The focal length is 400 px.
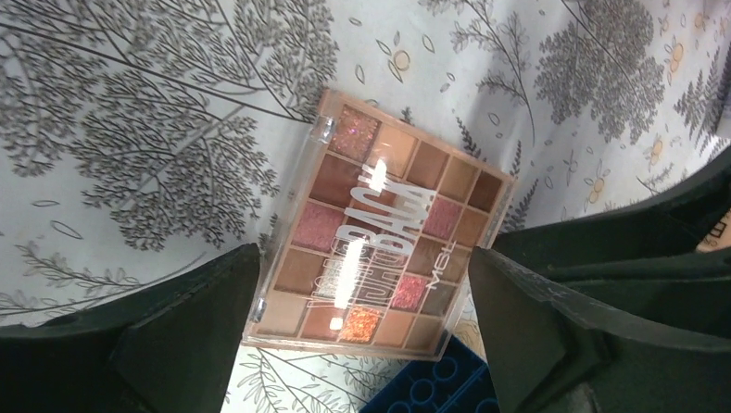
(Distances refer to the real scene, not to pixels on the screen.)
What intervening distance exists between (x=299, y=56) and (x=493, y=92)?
0.094 m

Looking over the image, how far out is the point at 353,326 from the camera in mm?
180

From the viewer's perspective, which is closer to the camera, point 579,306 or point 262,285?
point 579,306

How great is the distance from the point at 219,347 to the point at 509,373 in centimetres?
8.1

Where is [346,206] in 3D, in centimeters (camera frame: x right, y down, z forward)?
(-0.7, 0.0, 16.0)

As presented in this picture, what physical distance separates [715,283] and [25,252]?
0.212 meters

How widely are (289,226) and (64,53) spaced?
0.086 m

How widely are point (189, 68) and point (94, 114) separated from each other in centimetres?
3.1

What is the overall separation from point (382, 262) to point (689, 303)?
0.109 metres

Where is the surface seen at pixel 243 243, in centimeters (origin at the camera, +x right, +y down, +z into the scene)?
(-4.6, 1.4, 15.0)

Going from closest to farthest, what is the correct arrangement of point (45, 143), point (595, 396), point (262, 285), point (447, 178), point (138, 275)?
point (595, 396) → point (45, 143) → point (138, 275) → point (262, 285) → point (447, 178)

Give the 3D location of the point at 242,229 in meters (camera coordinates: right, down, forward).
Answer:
(-0.046, 0.008, 0.148)

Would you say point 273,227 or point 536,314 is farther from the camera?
point 273,227

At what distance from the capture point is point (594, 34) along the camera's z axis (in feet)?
0.676

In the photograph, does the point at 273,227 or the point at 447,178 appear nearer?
the point at 273,227

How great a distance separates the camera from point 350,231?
0.164m

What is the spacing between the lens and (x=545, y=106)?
204 millimetres

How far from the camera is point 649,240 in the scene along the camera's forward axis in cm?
18.4

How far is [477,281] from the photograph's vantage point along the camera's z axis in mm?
139

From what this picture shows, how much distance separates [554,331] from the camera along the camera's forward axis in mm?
83

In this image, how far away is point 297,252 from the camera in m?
0.157

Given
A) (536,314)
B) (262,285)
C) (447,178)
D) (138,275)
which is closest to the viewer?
(536,314)

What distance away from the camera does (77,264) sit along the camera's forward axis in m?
0.126
